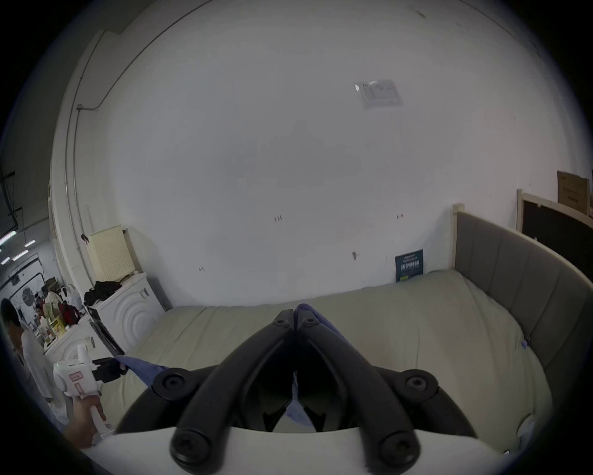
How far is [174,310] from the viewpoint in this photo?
1087 mm

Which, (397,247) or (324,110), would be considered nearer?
(324,110)

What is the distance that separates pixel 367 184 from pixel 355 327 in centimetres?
63.8

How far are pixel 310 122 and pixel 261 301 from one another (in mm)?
1029

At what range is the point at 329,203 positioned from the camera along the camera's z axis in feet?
2.68

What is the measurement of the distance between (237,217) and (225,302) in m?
0.62

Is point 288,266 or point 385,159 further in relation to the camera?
point 288,266

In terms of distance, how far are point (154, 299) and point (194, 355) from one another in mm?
841

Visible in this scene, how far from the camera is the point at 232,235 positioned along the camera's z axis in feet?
3.10

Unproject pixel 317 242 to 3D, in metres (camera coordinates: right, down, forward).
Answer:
(0.107, 0.024, 0.883)

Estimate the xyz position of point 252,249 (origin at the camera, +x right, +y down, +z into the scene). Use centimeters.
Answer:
(-24.4, 6.2, 94.9)

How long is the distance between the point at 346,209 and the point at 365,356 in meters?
0.64

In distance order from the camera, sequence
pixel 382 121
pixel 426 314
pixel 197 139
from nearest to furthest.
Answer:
pixel 426 314 → pixel 382 121 → pixel 197 139

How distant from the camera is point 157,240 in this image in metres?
1.08

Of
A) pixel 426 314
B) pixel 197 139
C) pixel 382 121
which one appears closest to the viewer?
pixel 426 314

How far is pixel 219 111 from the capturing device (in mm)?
746

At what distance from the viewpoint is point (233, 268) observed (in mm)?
1006

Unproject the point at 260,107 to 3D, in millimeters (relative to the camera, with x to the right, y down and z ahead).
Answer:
(-183, -661, 719)

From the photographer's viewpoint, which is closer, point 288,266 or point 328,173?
point 328,173

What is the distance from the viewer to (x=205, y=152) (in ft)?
2.72

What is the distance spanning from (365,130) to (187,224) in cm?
114.2

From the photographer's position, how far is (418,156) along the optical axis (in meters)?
0.67

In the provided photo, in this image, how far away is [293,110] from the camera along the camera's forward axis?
706 mm
